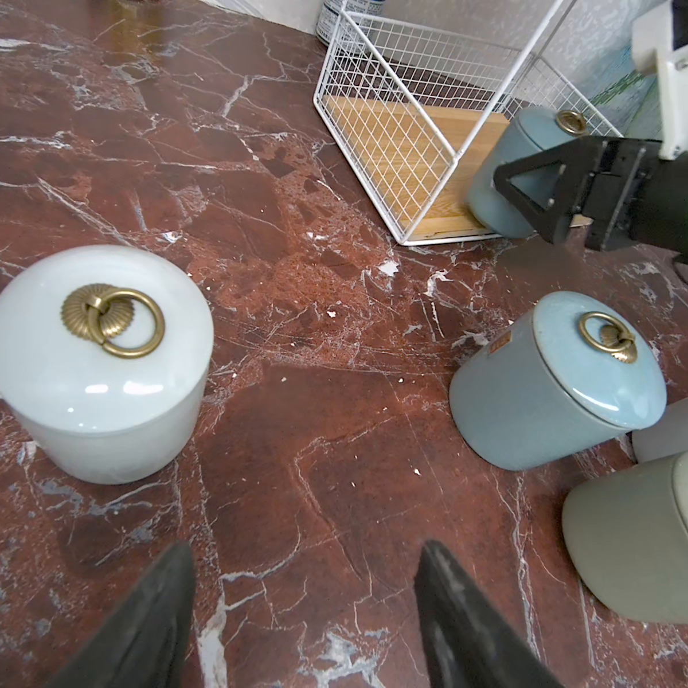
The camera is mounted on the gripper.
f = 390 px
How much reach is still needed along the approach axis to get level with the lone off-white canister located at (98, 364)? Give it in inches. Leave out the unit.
1.8
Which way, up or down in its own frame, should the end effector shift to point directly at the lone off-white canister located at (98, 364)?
up
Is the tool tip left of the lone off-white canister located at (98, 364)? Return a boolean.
False
